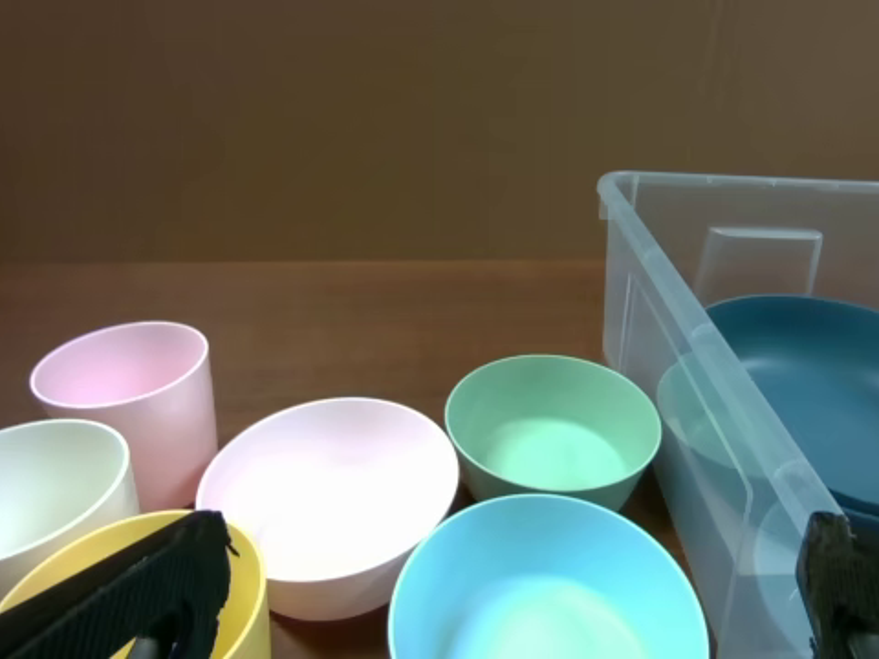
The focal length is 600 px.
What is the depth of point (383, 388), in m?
0.418
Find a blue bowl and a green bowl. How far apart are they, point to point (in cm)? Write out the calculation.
Blue bowl: at (539, 579), depth ~ 27.8 cm
Green bowl: at (555, 431), depth ~ 38.2 cm
Gap across the image ~ 5.4 cm
Depth gap = 38.2 - 27.8 = 10.4 cm
Total distance = sqrt(gap across the image**2 + depth gap**2) = sqrt(5.4**2 + 10.4**2) = 11.7 cm
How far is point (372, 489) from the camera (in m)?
0.328
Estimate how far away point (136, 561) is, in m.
0.074
